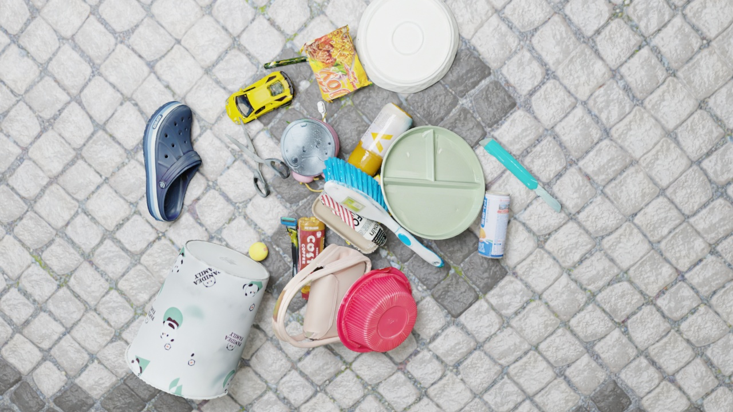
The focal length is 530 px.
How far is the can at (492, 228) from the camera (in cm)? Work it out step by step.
Edge pixels: (498, 192), (489, 257)
Real size across the line of sight ≈ 13.7 cm
Apparent size = √((498 − 489)² + (257 − 192)²) = 66 px
Depth = focal length × real size ÷ apparent size = 530 × 13.7 ÷ 66 = 110.0 cm
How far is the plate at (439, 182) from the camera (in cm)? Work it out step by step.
Edge pixels: (432, 125), (432, 239)
Real size across the line of sight ≈ 22.7 cm
Apparent size = 239 − 125 = 114 px
Depth = focal length × real size ÷ apparent size = 530 × 22.7 ÷ 114 = 105.5 cm
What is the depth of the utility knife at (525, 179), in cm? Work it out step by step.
Edge pixels: (483, 139), (560, 209)
Real size across the line of sight ≈ 21.5 cm
Apparent size = √((560 − 483)² + (209 − 139)²) = 104 px
Depth = focal length × real size ÷ apparent size = 530 × 21.5 ÷ 104 = 109.6 cm
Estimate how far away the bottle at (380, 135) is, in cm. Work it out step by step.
Edge pixels: (402, 109), (358, 168)
Real size across the line of sight ≈ 14.9 cm
Apparent size = √((402 − 358)² + (168 − 109)²) = 74 px
Depth = focal length × real size ÷ apparent size = 530 × 14.9 ÷ 74 = 106.7 cm
